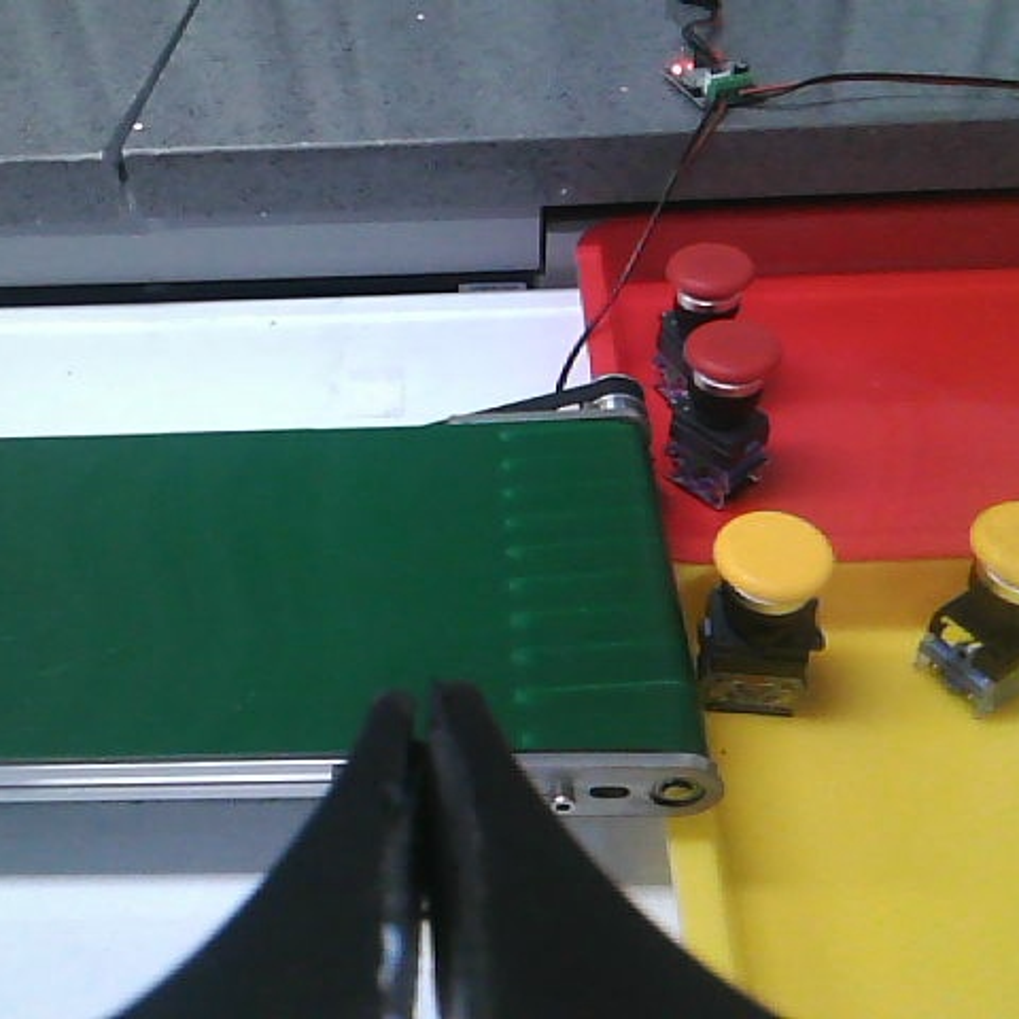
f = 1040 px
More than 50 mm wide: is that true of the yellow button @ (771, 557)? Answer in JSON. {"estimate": false}
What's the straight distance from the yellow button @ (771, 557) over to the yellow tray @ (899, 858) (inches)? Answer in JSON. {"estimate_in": 4}
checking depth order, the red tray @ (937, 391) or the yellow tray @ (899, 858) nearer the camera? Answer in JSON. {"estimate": "yellow tray"}
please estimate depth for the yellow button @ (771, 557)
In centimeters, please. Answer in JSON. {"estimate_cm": 34}
